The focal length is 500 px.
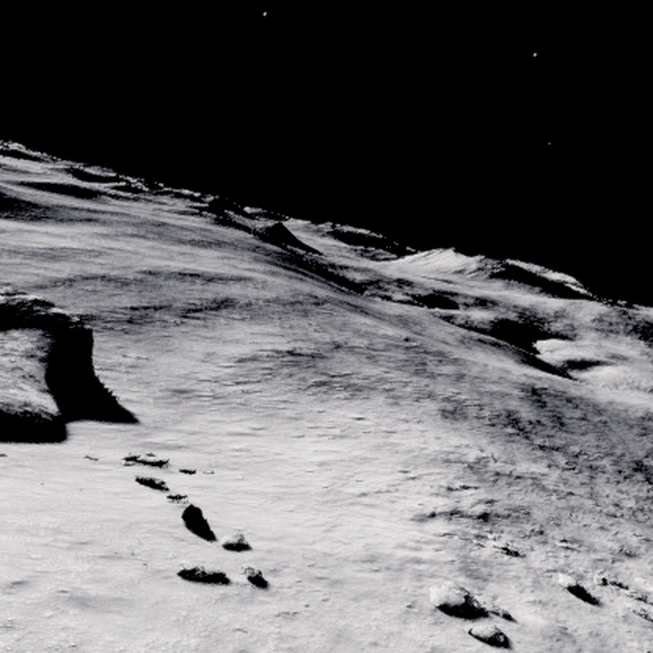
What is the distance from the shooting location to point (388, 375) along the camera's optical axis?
55202mm

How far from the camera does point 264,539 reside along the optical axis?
47.6ft

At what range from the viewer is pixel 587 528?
86.3ft

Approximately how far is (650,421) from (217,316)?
57223 millimetres

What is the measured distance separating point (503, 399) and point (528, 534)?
1419 inches

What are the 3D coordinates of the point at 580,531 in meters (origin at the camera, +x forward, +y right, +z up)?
(25.44, 12.76, -10.50)

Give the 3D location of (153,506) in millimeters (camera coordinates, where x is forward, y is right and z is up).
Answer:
(15366, -5534, -5778)

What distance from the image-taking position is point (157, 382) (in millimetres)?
40145

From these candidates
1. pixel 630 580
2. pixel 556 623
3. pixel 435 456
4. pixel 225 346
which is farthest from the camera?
pixel 225 346

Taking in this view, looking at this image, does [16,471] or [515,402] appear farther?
[515,402]

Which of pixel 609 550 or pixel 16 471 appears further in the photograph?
pixel 609 550

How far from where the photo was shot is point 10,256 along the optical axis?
238ft

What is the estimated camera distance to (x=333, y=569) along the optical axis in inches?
530

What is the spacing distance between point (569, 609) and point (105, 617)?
536 inches

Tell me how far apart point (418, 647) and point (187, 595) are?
16.6ft

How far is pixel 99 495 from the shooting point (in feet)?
50.3

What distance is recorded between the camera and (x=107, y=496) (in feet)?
50.3

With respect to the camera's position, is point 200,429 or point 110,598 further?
point 200,429

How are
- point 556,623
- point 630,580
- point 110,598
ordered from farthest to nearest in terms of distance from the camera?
point 630,580, point 556,623, point 110,598

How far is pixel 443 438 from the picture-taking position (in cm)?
3771

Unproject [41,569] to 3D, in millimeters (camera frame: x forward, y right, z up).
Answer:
(9260, -5575, -4773)

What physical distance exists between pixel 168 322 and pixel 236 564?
49.5 meters

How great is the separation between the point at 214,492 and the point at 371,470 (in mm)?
10788
